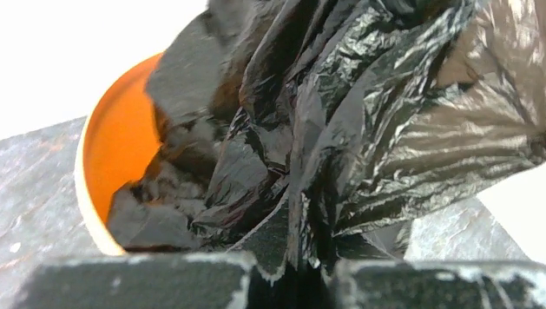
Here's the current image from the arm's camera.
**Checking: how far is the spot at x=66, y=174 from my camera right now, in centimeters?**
Somewhere near 50.5 centimeters.

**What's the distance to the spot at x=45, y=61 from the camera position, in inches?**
Depth: 19.3 inches.

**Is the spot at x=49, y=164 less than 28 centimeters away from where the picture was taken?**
No

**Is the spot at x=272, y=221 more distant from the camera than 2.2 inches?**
Yes

